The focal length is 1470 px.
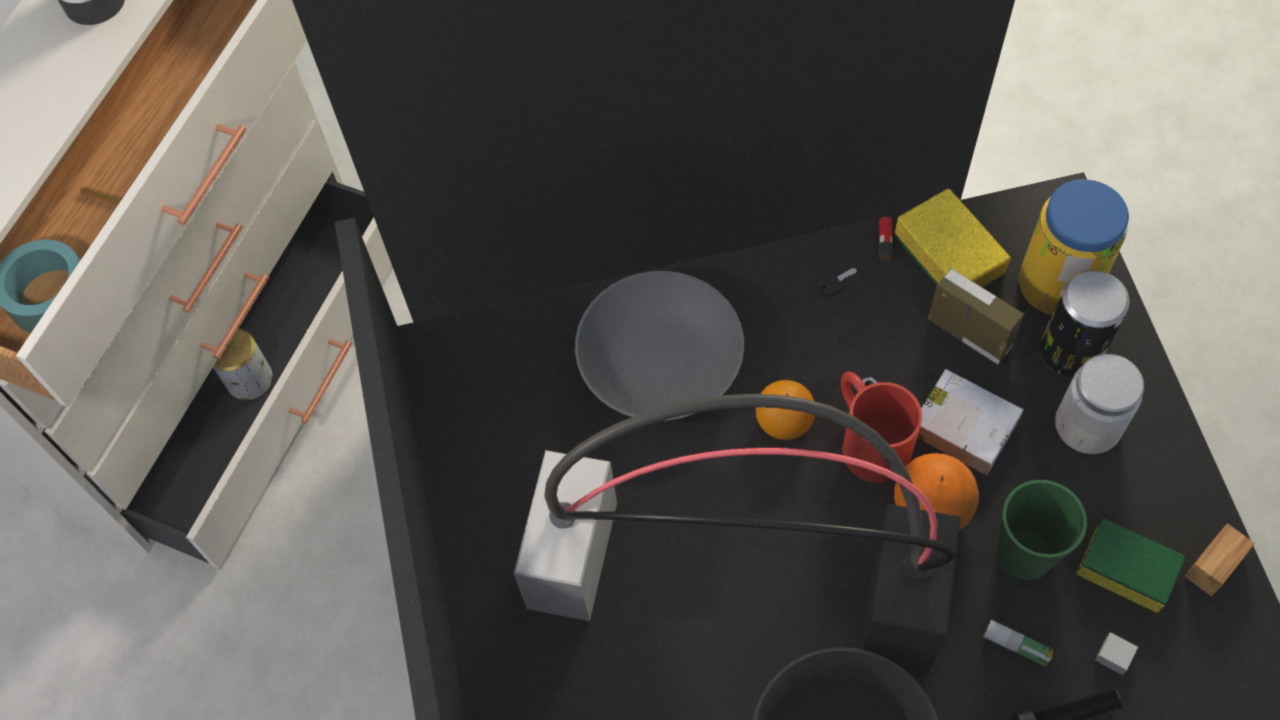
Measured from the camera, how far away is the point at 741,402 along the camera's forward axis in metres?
1.293

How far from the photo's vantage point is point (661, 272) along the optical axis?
1.605 m

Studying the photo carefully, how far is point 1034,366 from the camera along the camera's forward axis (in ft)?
5.170

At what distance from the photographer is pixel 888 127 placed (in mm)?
1985

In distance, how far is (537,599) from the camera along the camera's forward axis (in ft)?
4.718

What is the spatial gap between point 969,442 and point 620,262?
2.483 feet

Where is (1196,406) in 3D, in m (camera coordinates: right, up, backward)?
(0.855, -0.071, -2.257)

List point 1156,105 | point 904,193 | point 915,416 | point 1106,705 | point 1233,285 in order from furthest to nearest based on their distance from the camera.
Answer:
1. point 1156,105
2. point 1233,285
3. point 904,193
4. point 915,416
5. point 1106,705

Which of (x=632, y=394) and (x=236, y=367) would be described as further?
(x=236, y=367)

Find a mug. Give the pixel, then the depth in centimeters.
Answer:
[884, 417], 153.8 centimeters

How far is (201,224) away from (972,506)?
114.7 centimetres

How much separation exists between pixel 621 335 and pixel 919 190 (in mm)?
722

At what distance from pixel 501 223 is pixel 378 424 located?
0.669 metres

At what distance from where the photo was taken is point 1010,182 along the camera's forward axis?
2458 millimetres

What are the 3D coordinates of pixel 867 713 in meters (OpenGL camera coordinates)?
(0.218, -0.339, -1.411)

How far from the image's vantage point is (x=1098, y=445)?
150.2 centimetres

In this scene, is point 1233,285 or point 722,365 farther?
point 1233,285

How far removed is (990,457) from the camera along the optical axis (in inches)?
58.99
